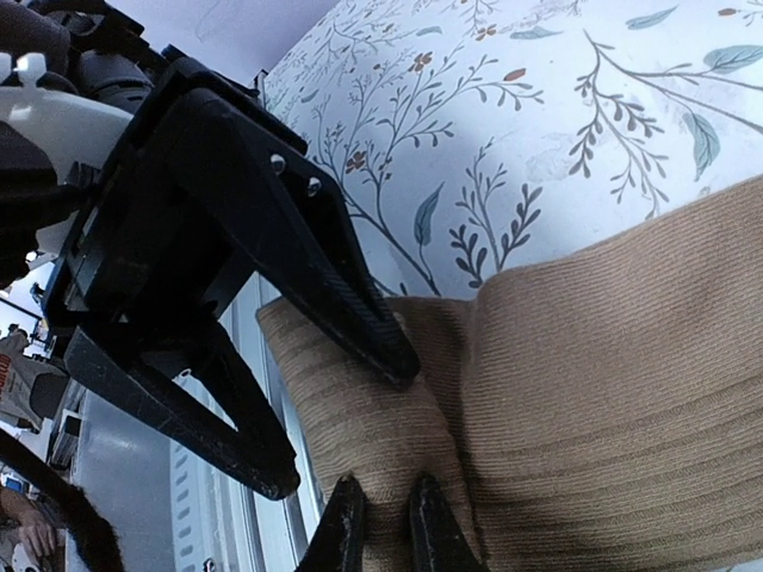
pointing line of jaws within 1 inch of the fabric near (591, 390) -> No.
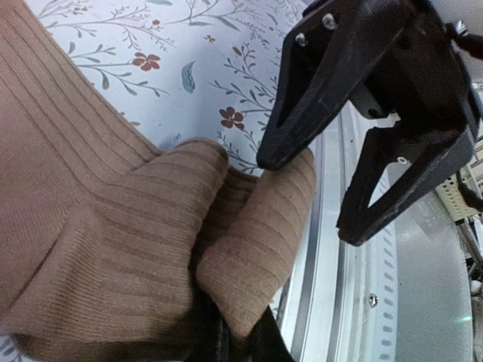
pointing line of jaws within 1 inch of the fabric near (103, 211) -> No.
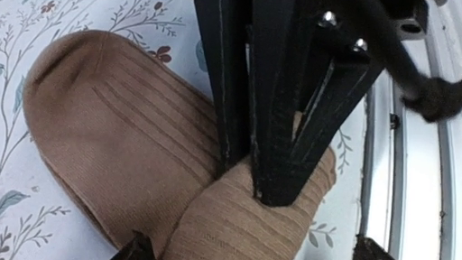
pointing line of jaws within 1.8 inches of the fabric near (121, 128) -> No.
